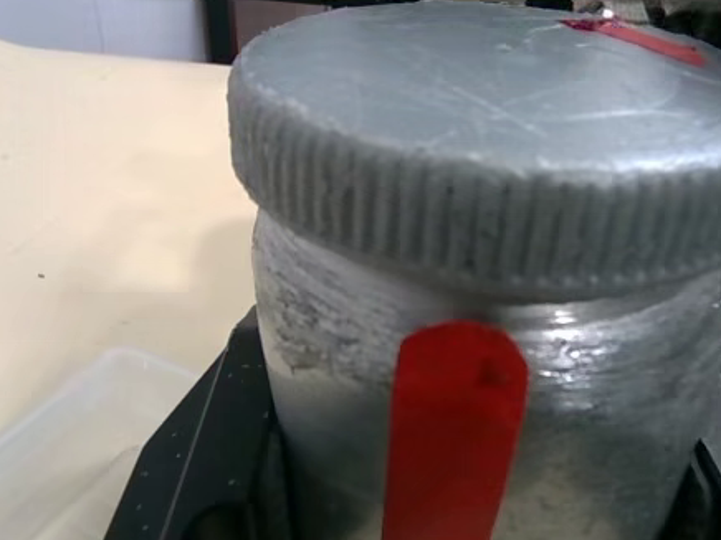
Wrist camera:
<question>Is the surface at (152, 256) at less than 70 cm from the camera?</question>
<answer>yes</answer>
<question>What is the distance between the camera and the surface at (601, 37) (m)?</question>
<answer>From the lens, the surface at (601, 37) is about 0.067 m away.</answer>
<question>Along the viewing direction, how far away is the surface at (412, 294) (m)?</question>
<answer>The surface at (412, 294) sits 0.053 m from the camera.</answer>
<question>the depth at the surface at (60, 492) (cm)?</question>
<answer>The camera is separated from the surface at (60, 492) by 23.4 cm.</answer>
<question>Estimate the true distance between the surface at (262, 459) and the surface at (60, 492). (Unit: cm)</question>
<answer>The distance of the surface at (262, 459) from the surface at (60, 492) is about 20.7 cm.</answer>
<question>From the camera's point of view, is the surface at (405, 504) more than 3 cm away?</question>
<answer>yes</answer>
